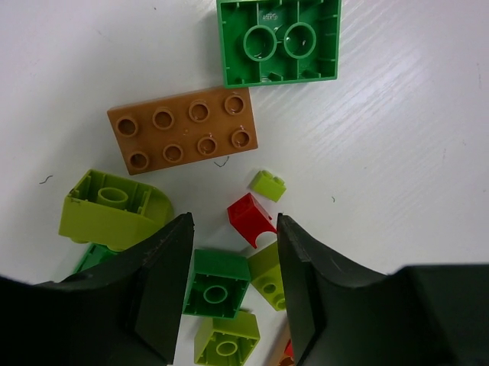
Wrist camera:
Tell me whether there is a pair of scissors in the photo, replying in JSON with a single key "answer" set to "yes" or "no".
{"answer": "no"}
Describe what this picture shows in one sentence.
Two black gripper fingers reach in over a pale surface scattered with toy building bricks in green, yellow-green, brown and red.
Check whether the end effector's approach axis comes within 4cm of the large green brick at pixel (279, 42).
Nope.
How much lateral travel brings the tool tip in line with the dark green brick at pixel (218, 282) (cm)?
0.9cm left.
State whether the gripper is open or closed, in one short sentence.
The gripper is open.
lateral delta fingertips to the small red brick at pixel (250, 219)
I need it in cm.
0.8cm right.
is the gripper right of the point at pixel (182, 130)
Yep.
